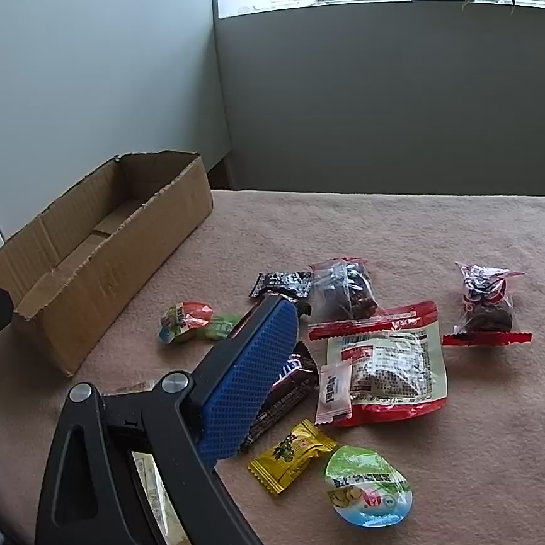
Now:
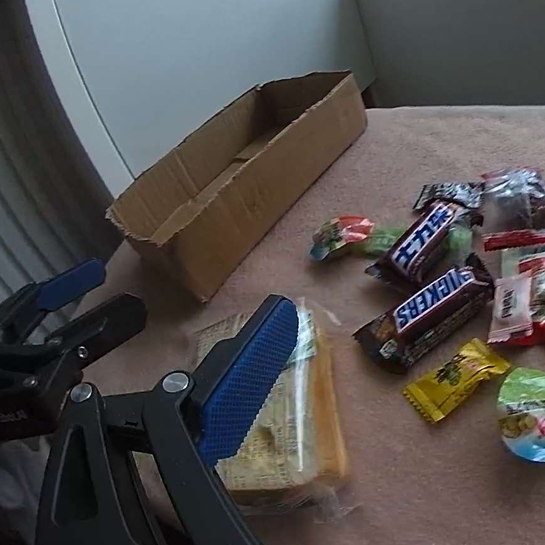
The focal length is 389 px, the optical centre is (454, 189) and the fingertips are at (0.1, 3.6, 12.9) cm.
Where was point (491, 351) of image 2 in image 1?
[319, 431]
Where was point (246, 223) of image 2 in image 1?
[102, 302]
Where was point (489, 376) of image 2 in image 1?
[318, 454]
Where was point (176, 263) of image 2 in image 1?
[42, 336]
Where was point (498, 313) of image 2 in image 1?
[322, 398]
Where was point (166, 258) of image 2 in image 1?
[34, 332]
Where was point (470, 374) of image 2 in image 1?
[301, 452]
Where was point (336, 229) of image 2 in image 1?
[180, 314]
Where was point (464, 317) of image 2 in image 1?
[293, 401]
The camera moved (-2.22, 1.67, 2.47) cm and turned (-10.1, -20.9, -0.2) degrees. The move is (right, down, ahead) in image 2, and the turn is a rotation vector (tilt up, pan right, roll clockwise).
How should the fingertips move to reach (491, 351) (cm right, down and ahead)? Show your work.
Same point in image 1: (319, 431)
Lens distortion: too large to triangulate
Estimated depth ≈ 18.1 cm
Right of the camera ≈ 1.9 cm
Down from the camera ≈ 8.1 cm
Offset = (right, down, depth) - fingertips = (1.9, 8.1, 18.1) - (0.1, 3.6, 12.9) = (1.8, 4.5, 5.2) cm
If I closed now, would that point be between the fingertips? no
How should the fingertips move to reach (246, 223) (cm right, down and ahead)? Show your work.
Same point in image 1: (102, 302)
Lens distortion: too large to triangulate
Estimated depth ≈ 26.3 cm
Right of the camera ≈ -15.7 cm
Down from the camera ≈ 2.6 cm
Offset = (right, down, depth) - fingertips = (-15.7, 2.6, 26.3) - (0.1, 3.6, 12.9) = (-15.8, -1.0, 13.4) cm
If I closed now, would that point be between the fingertips? no
